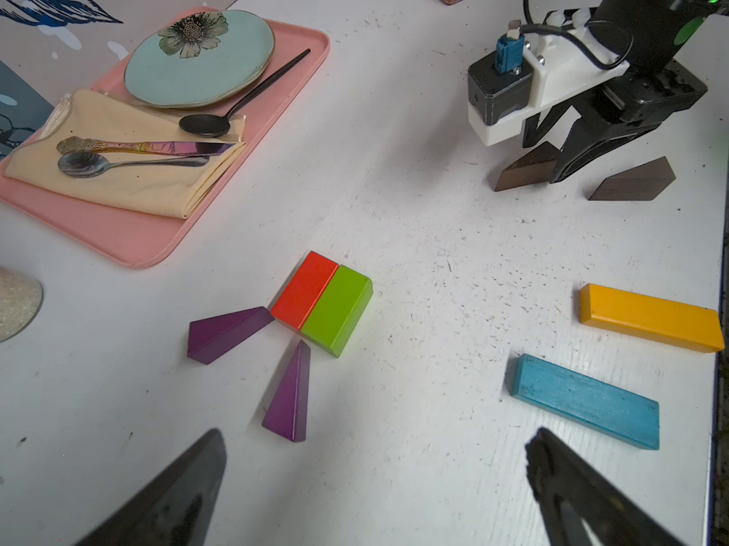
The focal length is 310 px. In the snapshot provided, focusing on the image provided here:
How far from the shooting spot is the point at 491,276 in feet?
0.883

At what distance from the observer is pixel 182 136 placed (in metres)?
0.365

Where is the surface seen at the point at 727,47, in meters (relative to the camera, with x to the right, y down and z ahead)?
(0.458, -0.267, 0.364)

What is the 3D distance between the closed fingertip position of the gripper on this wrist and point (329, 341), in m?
0.137

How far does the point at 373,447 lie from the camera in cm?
22.4

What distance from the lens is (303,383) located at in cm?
23.3

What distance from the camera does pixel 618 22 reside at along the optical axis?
0.184 m

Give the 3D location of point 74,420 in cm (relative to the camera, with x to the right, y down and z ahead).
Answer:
(-23.0, 11.0, 25.4)

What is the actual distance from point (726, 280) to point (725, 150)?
0.491 feet

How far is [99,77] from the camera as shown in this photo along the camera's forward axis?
0.433 meters

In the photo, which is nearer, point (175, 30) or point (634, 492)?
point (634, 492)

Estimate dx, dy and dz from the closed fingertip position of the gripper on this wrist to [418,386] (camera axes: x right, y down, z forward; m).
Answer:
(0.039, 0.034, 0.142)

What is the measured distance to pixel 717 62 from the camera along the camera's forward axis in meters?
0.355

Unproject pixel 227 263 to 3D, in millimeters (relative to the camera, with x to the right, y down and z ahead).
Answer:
(-131, -9, 302)

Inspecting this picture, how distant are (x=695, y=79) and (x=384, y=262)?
24.6 cm

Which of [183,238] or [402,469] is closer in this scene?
[402,469]

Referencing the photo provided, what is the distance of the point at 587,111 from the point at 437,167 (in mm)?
141

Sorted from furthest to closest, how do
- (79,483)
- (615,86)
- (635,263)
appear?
(635,263) → (79,483) → (615,86)

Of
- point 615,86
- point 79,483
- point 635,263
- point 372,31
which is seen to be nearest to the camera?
point 615,86

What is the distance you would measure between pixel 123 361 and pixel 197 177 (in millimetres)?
181

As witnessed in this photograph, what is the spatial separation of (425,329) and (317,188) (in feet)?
0.594

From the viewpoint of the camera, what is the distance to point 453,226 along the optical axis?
0.966ft

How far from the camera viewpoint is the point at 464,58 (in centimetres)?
40.1

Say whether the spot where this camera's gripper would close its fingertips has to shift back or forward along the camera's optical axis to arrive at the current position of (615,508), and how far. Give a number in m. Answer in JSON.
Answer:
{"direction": "back", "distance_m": 0.033}

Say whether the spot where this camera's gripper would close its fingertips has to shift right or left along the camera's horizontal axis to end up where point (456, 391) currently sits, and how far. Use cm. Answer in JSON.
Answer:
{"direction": "right", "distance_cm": 6.7}

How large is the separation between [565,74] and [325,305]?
0.702 ft

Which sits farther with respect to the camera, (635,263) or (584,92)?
(635,263)
